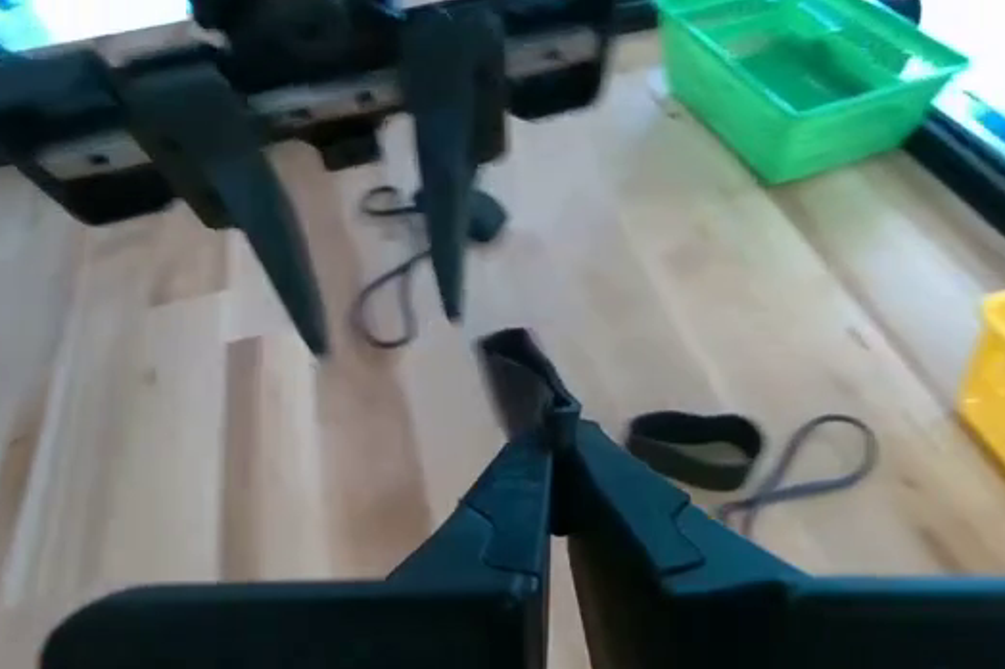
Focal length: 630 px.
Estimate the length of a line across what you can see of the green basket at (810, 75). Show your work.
Physical span ≈ 15.1 cm
Edge pixels: (672, 91), (938, 91)
Span in the image = 938 − 672 = 266 px
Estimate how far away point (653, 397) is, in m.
0.282
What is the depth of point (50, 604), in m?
0.245
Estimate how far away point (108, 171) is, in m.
0.190
